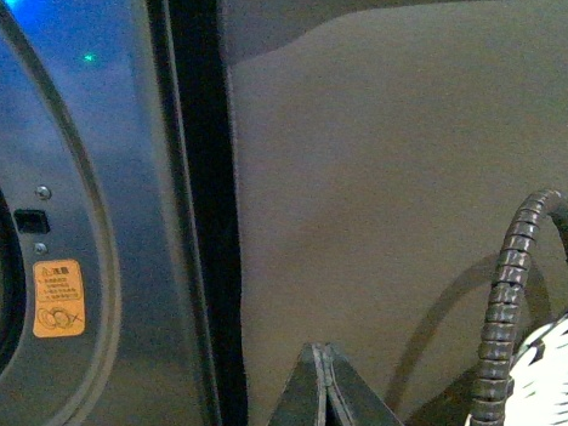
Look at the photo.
How far back from the lens is the wrapped dark handle, in inches? Round it. Answer in JSON.
Answer: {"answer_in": 7}
Pixel [448, 67] is how far from the camera, in inches? Round it. Answer in JSON.
Answer: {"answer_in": 9}
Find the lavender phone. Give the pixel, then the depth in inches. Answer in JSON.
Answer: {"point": null, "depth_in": null}
